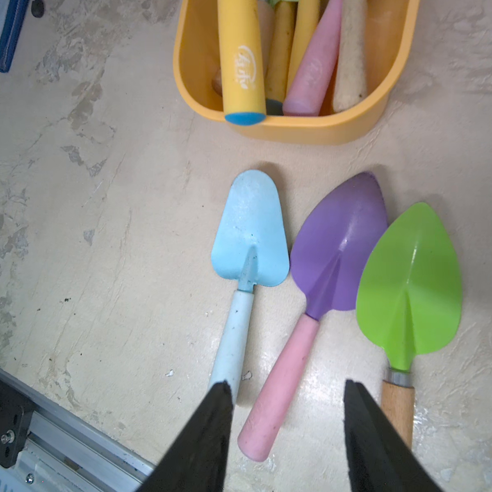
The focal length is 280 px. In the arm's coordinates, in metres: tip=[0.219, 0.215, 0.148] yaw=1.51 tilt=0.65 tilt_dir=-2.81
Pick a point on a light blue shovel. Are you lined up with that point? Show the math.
Light blue shovel: at (250, 230)
Where the gripper would land if lowered vertically: (333, 332)
Error right in the image ≈ -0.072 m
Error up in the image ≈ 0.082 m
Image right, in the arm's axes = (cos(yaw), sin(yaw)) = (cos(1.51), sin(1.51)) = (0.061, 0.998)
Image up, in the arm's axes = (-sin(yaw), cos(yaw)) = (-0.998, 0.061)
Move = error right × image right + error up × image up = -0.072 × (0.061, 0.998) + 0.082 × (-0.998, 0.061) = (-0.086, -0.067) m
Target = tip + move = (0.219, 0.215) + (-0.086, -0.067) = (0.133, 0.148) m
Length of the move = √((-0.086)² + (-0.067)²) = 0.109 m
Lined up (within 0.02 m)? 0.109 ≥ 0.02, so no
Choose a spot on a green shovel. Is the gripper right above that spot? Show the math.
Green shovel: at (408, 281)
Where the gripper would land if lowered vertically: (333, 332)
Error right in the image ≈ 0.059 m
Error up in the image ≈ 0.041 m
Image right, in the arm's axes = (cos(yaw), sin(yaw)) = (cos(1.51), sin(1.51)) = (0.061, 0.998)
Image up, in the arm's axes = (-sin(yaw), cos(yaw)) = (-0.998, 0.061)
Move = error right × image right + error up × image up = 0.059 × (0.061, 0.998) + 0.041 × (-0.998, 0.061) = (-0.037, 0.061) m
Target = tip + move = (0.219, 0.215) + (-0.037, 0.061) = (0.182, 0.276) m
Length of the move = √((-0.037)² + 0.061²) = 0.071 m
Lined up (within 0.02 m)? 0.071 ≥ 0.02, so no
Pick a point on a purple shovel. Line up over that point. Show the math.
Purple shovel: at (340, 242)
Where the gripper would land if lowered vertically: (333, 332)
Error right in the image ≈ 0.008 m
Error up in the image ≈ 0.069 m
Image right, in the arm's axes = (cos(yaw), sin(yaw)) = (cos(1.51), sin(1.51)) = (0.061, 0.998)
Image up, in the arm's axes = (-sin(yaw), cos(yaw)) = (-0.998, 0.061)
Move = error right × image right + error up × image up = 0.008 × (0.061, 0.998) + 0.069 × (-0.998, 0.061) = (-0.068, 0.012) m
Target = tip + move = (0.219, 0.215) + (-0.068, 0.012) = (0.151, 0.227) m
Length of the move = √((-0.068)² + 0.012²) = 0.069 m
Lined up before the move (within 0.02 m)? 0.069 ≥ 0.02, so no
